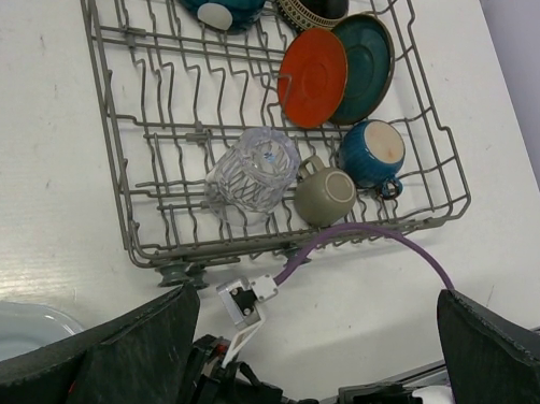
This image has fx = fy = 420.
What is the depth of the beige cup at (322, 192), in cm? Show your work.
Real size ≈ 7.4 cm
Edges: (306, 221), (336, 169)
Size in pixels = √((336 − 306)² + (221 − 169)²) = 60 px
Distance = focal length × real size / size in pixels = 420 × 7.4 / 60 = 51.8 cm
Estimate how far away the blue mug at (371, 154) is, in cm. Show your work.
Real size ≈ 8.5 cm
Edges: (369, 187), (374, 120)
Size in pixels = √((374 − 369)² + (187 − 120)²) = 67 px
Distance = focal length × real size / size in pixels = 420 × 8.5 / 67 = 53.3 cm
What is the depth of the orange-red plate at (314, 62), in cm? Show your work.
Real size ≈ 11.6 cm
Edges: (299, 126), (325, 31)
Size in pixels = √((325 − 299)² + (126 − 31)²) = 98 px
Distance = focal length × real size / size in pixels = 420 × 11.6 / 98 = 49.7 cm
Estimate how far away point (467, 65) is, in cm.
81.3
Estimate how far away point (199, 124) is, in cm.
48.8
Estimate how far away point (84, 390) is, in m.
0.083
